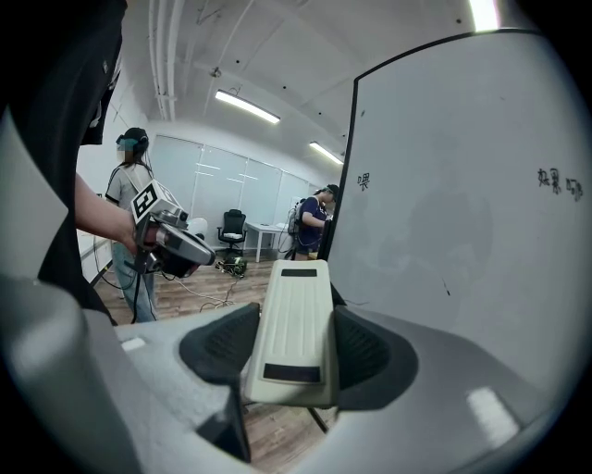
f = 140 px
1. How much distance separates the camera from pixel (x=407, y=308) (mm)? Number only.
227
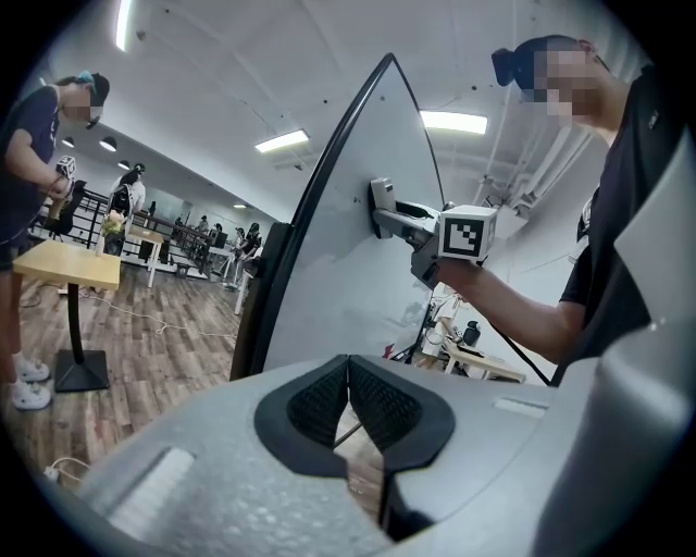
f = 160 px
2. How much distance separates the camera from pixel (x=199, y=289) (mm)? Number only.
2714
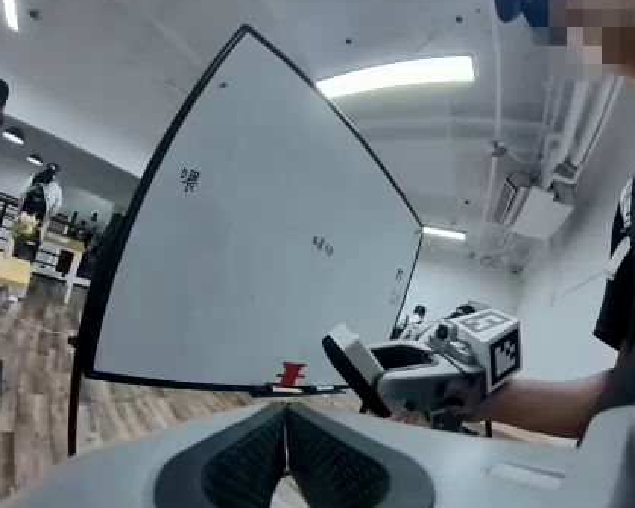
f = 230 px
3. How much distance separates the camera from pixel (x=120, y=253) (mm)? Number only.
356
